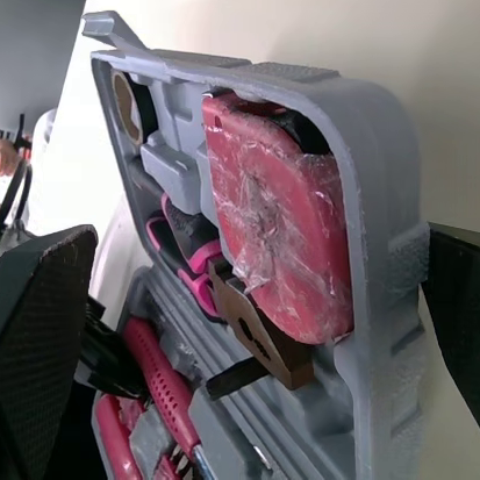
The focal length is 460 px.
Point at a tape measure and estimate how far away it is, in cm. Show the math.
Location: (281, 224)
Endpoints: (267, 116), (297, 340)
Size in the image = √((297 - 267)² + (340 - 116)²) = 226 px
Physical size ≈ 5.2 cm
Distance from the camera = focal length · physical size / size in the image = 460 · 5.2 / 226 = 10.6 cm
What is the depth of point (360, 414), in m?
0.094
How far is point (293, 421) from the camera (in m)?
0.151
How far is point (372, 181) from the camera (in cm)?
7.2
